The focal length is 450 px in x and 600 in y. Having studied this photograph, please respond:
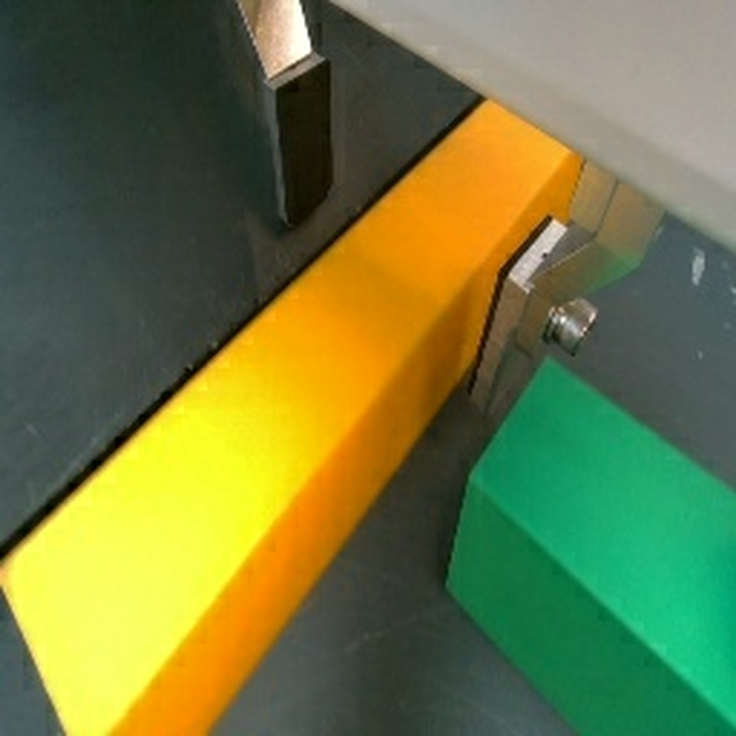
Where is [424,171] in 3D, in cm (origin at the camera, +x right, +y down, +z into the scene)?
(2.1, -4.9, 14.7)

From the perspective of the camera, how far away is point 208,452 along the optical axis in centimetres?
9.8

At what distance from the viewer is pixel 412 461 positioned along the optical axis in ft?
0.456

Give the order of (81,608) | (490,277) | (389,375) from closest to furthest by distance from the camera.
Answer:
(81,608), (389,375), (490,277)

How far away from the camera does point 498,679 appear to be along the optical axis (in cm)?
10.8

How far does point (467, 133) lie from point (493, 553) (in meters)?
0.114

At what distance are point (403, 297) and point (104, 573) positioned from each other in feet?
0.269

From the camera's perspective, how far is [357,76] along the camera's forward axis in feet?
0.622

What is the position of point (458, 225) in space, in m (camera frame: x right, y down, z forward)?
(0.030, -0.033, 0.134)

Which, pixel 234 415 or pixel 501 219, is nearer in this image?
pixel 234 415

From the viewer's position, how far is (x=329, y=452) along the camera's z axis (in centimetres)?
9.8

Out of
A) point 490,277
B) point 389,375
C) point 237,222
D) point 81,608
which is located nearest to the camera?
point 81,608

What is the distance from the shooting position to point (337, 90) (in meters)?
0.184

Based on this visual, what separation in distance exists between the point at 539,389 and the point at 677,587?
0.113 feet

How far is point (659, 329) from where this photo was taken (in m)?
0.161

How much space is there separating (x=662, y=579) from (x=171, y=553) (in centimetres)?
8.8

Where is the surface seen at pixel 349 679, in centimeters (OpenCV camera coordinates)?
(-0.2, 5.7, 11.0)

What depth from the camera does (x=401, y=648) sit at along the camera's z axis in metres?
0.113

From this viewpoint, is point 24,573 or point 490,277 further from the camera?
point 490,277

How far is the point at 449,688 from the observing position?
108 millimetres

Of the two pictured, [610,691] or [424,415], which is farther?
[424,415]

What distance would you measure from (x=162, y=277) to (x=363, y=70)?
0.109 m

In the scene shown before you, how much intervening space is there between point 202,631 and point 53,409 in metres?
0.079
